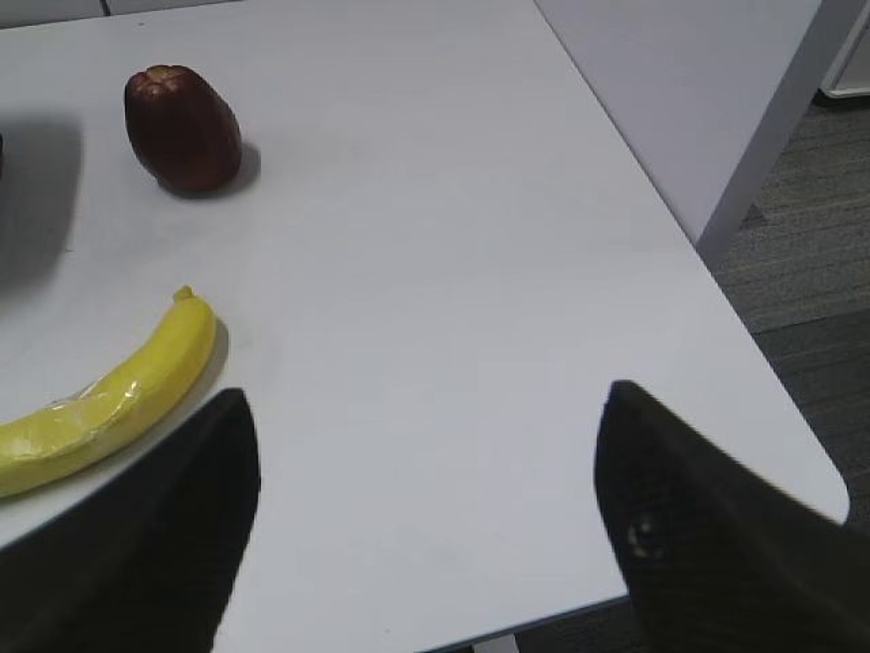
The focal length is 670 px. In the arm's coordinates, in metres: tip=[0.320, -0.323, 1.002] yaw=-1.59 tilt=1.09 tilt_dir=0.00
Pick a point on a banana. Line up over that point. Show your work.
Banana: at (46, 445)
Where the gripper would land: below the picture
Gap right in the picture ≈ -0.194 m
Gap up in the picture ≈ 0.099 m
Picture right, in the arm's axes = (cos(yaw), sin(yaw)) = (cos(-1.59), sin(-1.59)) = (-0.019, -1.000)
Picture up, in the arm's axes = (-sin(yaw), cos(yaw)) = (1.000, -0.019)
Move = gap right × picture right + gap up × picture up = -0.194 × (-0.019, -1.000) + 0.099 × (1.000, -0.019) = (0.103, 0.192) m
Target = tip + move = (0.320, -0.323) + (0.103, 0.192) = (0.423, -0.131) m
Length of the move = √(0.103² + 0.192²) = 0.218 m
Lined up before moving (within 0.02 m)? 0.218 ≥ 0.02, so no
